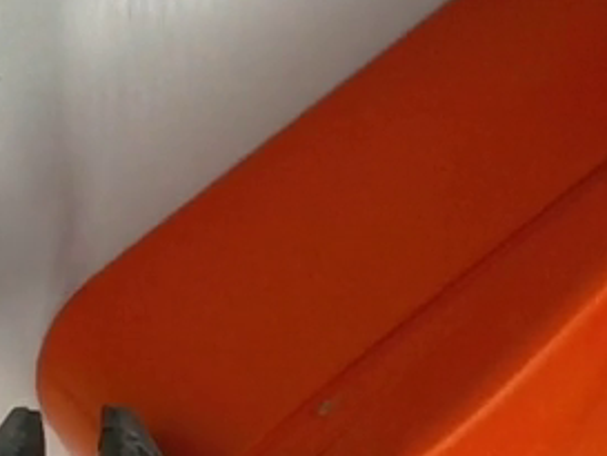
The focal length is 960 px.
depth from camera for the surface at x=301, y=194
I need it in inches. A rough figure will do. Around 7 inches
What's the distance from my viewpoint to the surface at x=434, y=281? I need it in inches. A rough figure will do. Around 6 inches
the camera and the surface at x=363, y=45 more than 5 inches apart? Yes
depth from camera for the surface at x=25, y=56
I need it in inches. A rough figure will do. Around 6 inches
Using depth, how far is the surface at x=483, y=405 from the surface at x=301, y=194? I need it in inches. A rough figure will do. Around 2 inches
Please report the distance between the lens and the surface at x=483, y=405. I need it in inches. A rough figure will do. Around 5 inches
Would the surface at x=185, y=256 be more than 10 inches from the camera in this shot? No
